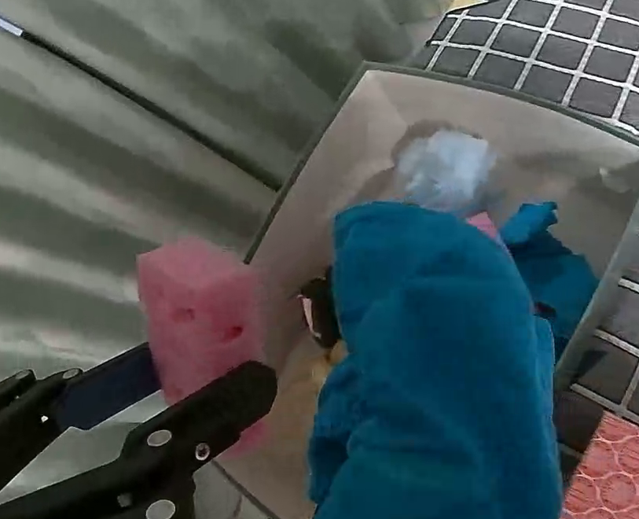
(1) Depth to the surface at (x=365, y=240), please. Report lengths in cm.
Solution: Roughly 8.0 cm
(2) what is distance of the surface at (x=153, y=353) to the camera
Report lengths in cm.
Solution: Roughly 17.1 cm
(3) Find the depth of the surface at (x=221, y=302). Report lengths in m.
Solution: Roughly 0.144 m
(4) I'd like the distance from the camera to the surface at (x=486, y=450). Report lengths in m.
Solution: Roughly 0.058 m
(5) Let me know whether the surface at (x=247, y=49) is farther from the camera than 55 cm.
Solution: Yes
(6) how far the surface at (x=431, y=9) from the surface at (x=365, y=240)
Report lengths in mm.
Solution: Roughly 1315 mm
